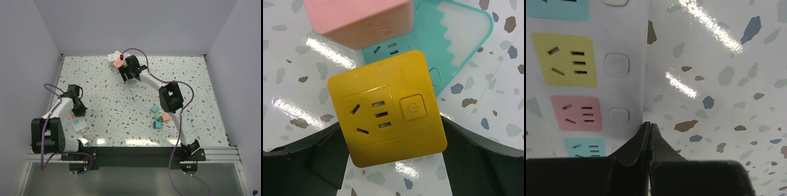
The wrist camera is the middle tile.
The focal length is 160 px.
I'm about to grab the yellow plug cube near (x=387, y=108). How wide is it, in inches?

roughly 2.2 in

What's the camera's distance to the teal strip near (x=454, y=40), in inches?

roughly 5.4 in

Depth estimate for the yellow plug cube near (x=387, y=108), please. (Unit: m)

roughly 0.089 m

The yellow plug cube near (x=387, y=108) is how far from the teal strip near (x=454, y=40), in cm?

roughly 9.1 cm

